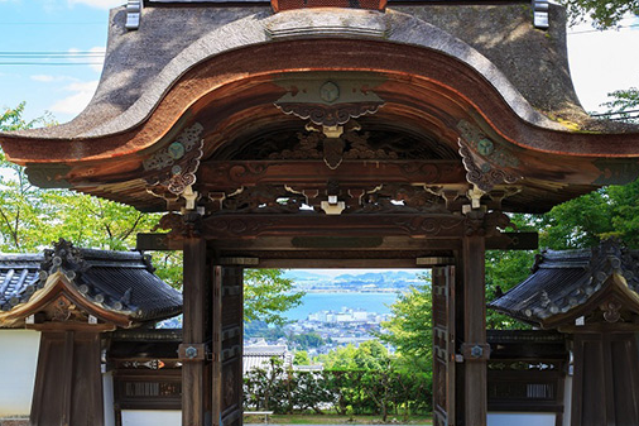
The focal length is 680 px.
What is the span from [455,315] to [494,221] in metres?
1.20

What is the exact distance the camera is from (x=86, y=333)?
790 cm

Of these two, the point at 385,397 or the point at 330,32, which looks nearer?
the point at 330,32

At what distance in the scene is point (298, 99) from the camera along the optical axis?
637 centimetres

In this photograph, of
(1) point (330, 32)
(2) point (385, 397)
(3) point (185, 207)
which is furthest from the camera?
(2) point (385, 397)

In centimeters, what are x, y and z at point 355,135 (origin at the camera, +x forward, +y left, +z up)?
(736, -39, 84)

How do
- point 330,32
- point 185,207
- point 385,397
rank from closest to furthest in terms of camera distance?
1. point 330,32
2. point 185,207
3. point 385,397

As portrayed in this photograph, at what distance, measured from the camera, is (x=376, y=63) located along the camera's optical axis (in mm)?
6048

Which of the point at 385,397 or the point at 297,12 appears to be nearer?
the point at 297,12

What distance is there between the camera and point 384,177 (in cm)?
729

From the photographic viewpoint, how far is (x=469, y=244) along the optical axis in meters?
7.42

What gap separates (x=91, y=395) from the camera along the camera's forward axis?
7809mm

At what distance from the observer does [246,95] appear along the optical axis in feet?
21.1

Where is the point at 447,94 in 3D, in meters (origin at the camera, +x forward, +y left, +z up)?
(6.18, -1.18, 1.09)

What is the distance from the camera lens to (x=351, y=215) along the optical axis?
307 inches

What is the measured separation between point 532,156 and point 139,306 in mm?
4970

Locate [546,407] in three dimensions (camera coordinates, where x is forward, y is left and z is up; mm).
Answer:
(7892, -2660, -2281)

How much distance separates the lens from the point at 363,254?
8.34m

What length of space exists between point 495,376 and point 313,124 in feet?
12.2

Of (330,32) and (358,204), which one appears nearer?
(330,32)

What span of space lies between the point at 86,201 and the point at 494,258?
8.54m

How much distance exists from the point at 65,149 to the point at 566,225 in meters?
9.83

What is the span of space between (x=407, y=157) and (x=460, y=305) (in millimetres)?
1924
